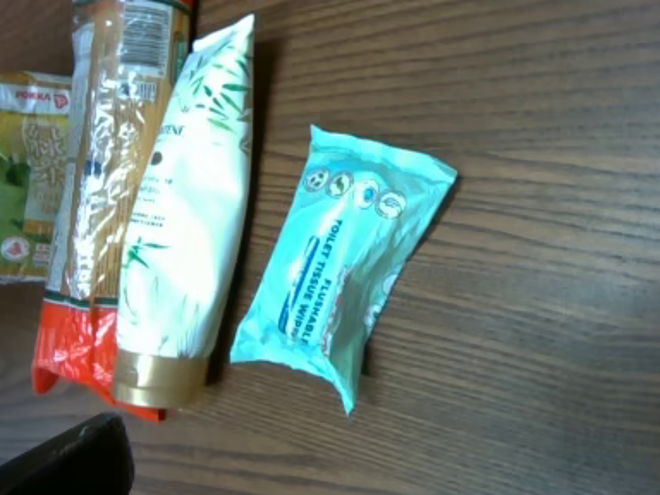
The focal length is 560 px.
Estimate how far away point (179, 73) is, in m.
0.335
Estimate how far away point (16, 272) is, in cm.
33.8
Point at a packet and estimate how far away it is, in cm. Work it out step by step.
Location: (18, 98)
Edges: (13, 281), (17, 73)
Size in pixels = sqrt((17 - 13)^2 + (281 - 73)^2) = 208 px
True size: about 12.9 cm
Depth = focal length * true size / size in pixels = 560 * 12.9 / 208 = 34.7 cm
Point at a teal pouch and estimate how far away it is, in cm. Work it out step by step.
Location: (373, 184)
Edges: (289, 366), (386, 146)
Size in pixels = sqrt((386 - 289)^2 + (366 - 146)^2) = 240 px
True size: about 12.0 cm
Depth = focal length * true size / size in pixels = 560 * 12.0 / 240 = 28.0 cm
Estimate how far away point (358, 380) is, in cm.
26.4
